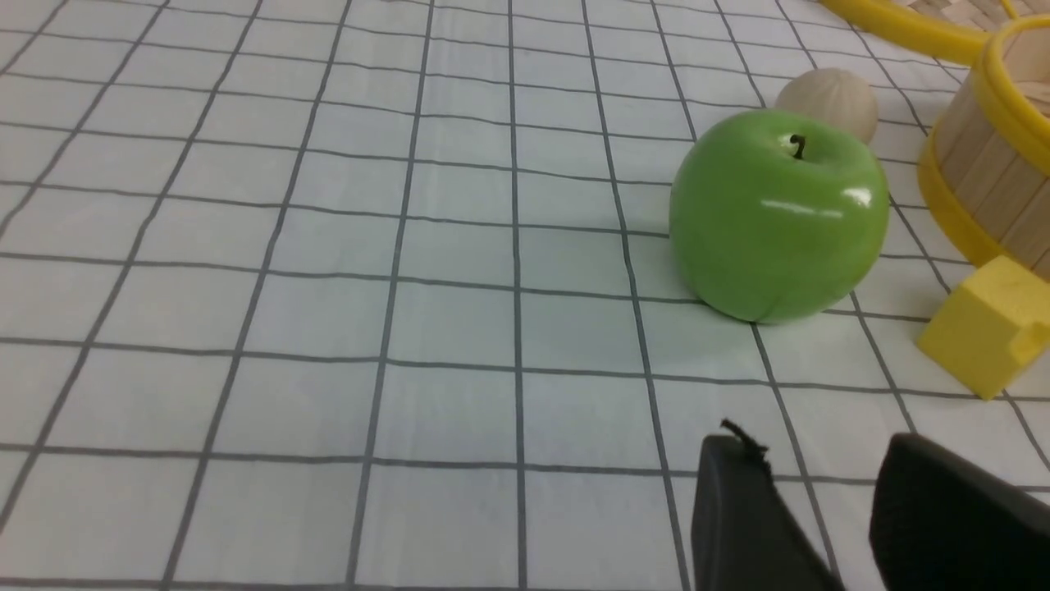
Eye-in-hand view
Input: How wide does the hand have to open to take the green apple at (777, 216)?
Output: Approximately 3.0 inches.
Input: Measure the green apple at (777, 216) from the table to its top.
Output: Approximately 2.7 inches.
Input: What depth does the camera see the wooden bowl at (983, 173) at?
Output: Approximately 13.3 inches.
